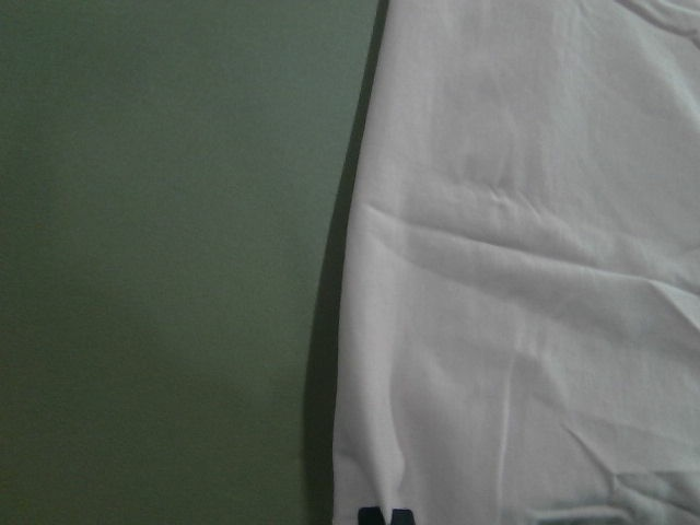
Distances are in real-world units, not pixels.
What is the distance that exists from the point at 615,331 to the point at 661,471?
0.054 meters

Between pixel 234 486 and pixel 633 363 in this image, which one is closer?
pixel 234 486

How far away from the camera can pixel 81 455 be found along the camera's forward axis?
14.9 centimetres

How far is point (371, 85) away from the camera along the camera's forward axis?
0.611 feet

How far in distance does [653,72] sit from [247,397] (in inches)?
8.33

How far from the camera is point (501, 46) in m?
0.200

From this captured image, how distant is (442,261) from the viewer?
18.2 centimetres

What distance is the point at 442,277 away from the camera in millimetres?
181

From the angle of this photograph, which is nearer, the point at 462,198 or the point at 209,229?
the point at 209,229

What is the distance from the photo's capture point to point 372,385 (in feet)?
0.541

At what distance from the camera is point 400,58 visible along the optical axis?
0.622ft

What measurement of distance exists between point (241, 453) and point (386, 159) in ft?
0.362

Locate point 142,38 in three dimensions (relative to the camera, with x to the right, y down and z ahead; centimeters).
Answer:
(-6.9, -7.5, 16.9)

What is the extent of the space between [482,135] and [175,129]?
0.111 metres

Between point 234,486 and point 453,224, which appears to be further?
point 453,224

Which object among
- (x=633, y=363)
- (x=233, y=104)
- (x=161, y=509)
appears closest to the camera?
(x=161, y=509)

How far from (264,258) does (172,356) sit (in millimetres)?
42

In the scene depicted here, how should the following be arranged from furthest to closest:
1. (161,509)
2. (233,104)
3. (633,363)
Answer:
(633,363) > (233,104) > (161,509)

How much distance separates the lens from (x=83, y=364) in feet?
0.499

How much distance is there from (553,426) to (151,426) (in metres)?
0.136

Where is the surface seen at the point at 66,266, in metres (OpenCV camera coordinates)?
(-0.086, 0.000, 0.154)

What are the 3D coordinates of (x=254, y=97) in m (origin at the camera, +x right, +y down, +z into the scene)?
(-0.033, -0.058, 0.175)

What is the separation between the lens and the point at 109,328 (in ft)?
0.509
